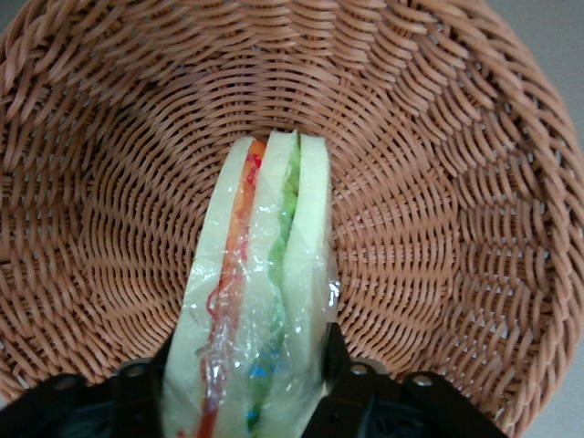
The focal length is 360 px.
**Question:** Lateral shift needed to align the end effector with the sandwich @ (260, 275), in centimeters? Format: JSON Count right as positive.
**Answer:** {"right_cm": -0.1}

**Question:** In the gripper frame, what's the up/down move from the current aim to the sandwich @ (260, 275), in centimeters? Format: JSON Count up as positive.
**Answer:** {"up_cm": 3.7}

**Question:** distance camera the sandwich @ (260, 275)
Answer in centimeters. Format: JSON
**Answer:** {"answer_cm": 13.4}

